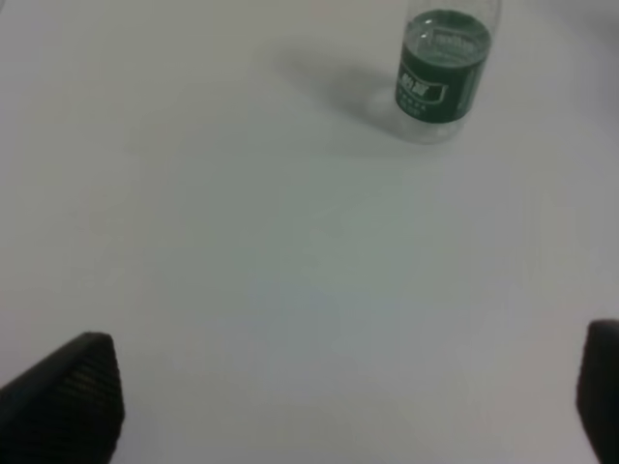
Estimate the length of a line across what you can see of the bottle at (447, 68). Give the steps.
Physical span ≈ 5.3 cm
Opposite edges: (400, 62), (481, 74)
Apparent span = sqrt((481 - 400)^2 + (74 - 62)^2) = 82 px
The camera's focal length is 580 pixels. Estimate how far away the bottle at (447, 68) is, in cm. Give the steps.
Distance = focal length * physical span / apparent span = 580 * 5.3 / 82 = 37.5 cm
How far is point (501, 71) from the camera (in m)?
0.49
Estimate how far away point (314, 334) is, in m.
0.34
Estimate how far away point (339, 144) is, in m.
0.44
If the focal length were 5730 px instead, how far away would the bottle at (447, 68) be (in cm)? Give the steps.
Distance = focal length * physical span / apparent span = 5730 * 5.3 / 82 = 370.4 cm
